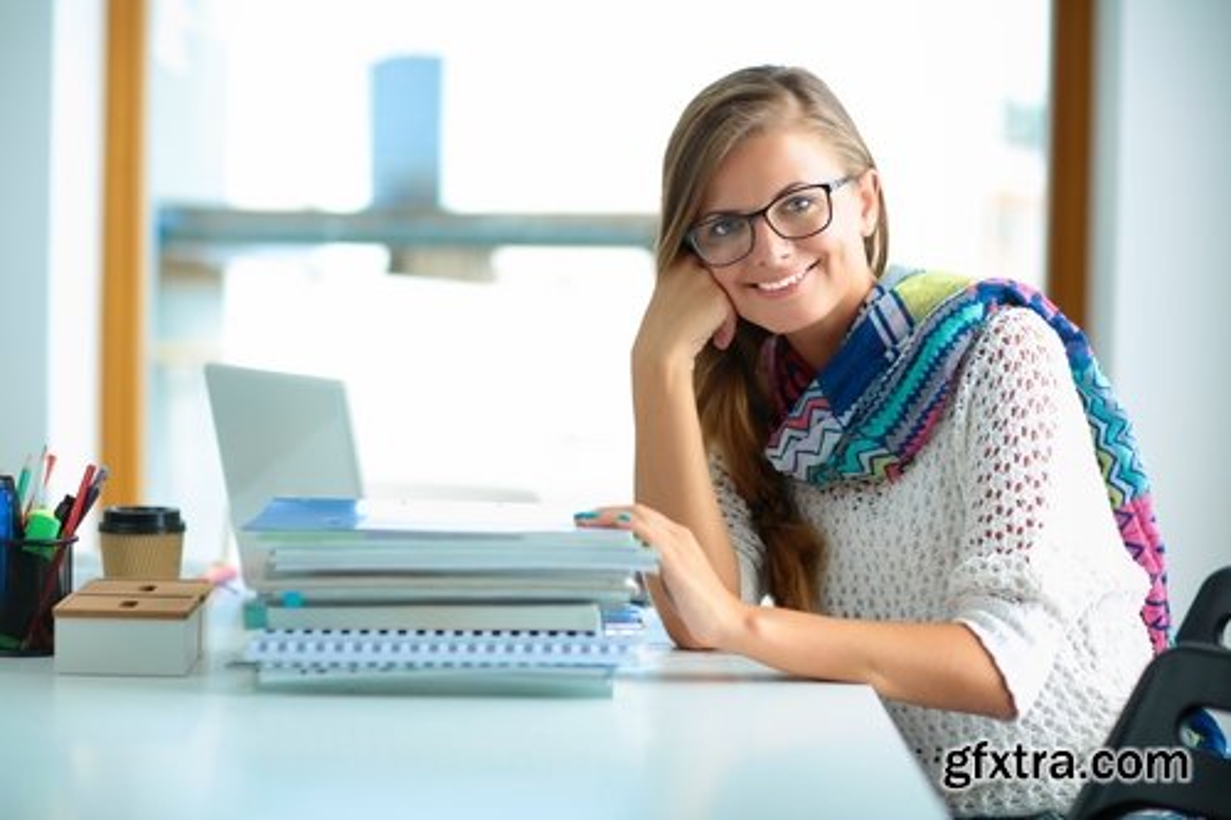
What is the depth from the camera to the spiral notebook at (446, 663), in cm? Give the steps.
Edge pixels: (245, 653), (647, 658)
Actual size across the line of sight ≈ 33.0 cm
Size in pixels = √((647 − 245)² + (658 − 653)²) = 402 px
Focal length ≈ 1640 px
Distance from the camera = focal length × actual size / size in pixels = 1640 × 33.0 / 402 = 134.6 cm
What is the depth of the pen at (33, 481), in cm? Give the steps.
Edge pixels: (45, 443), (21, 519)
Actual size across the line of sight ≈ 8.1 cm
Size in pixels = √((45 − 21)² + (519 − 443)²) = 80 px
Distance from the camera = focal length × actual size / size in pixels = 1640 × 8.1 / 80 = 166.1 cm
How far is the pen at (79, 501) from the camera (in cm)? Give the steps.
Edge pixels: (96, 464), (65, 540)
Actual size across the line of sight ≈ 8.1 cm
Size in pixels = √((96 − 65)² + (540 − 464)²) = 82 px
Distance from the camera = focal length × actual size / size in pixels = 1640 × 8.1 / 82 = 162.0 cm
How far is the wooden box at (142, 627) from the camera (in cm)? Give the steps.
Edge pixels: (53, 626), (204, 628)
Actual size across the line of sight ≈ 13.2 cm
Size in pixels = √((204 − 53)² + (628 − 626)²) = 151 px
Distance from the camera = focal length × actual size / size in pixels = 1640 × 13.2 / 151 = 143.4 cm
